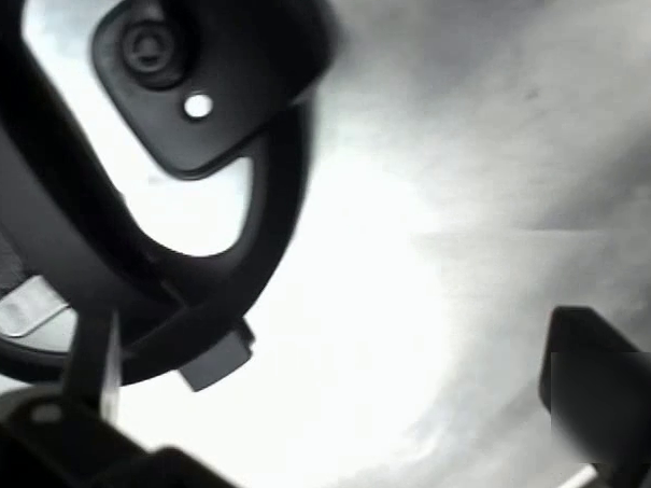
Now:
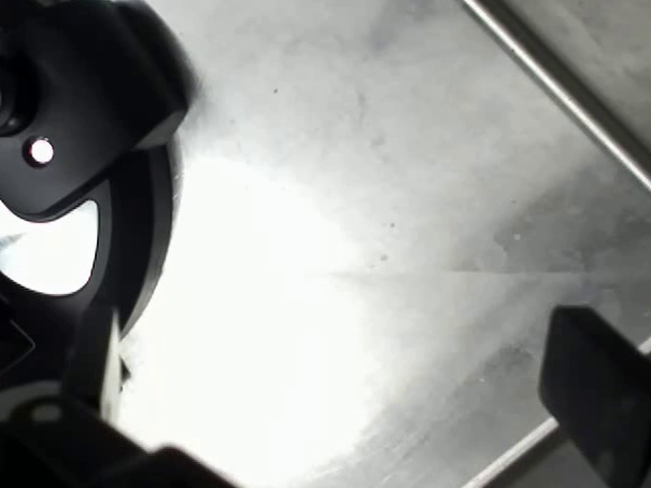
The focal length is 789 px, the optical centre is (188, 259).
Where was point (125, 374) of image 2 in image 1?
[249, 339]
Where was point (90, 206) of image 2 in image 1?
[243, 163]
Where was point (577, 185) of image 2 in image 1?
out of view
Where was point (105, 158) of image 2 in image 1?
[264, 112]
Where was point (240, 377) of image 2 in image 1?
[377, 341]
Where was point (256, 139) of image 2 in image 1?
[402, 95]
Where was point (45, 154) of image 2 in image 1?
[201, 109]
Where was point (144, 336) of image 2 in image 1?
[268, 303]
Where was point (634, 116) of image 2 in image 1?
out of view
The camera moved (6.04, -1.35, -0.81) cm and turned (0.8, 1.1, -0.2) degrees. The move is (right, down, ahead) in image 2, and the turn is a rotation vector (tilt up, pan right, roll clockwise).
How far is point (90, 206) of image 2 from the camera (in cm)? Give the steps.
In image 1: (243, 163)
Lens distortion: small
Corrected for the turn = (243, 163) rotated by (-0.8, -1.1, 0.2) degrees = (228, 174)
Shift in x = 228 - 90 = 138 px
Pixels from centre = 228 - 188 = 40 px
Depth = (focal length * move right - pixels from centre * move ahead) / shift = (789 * 6.04 - 40 * (-0.81)) / 138 = (4765.56 - (-32.4)) / 138 = 4797.96 / 138 = 34.8 cm
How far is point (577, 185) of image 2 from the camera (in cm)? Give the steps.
In image 1: out of view, so can't triangulate
Depth ≈ 35.9 cm
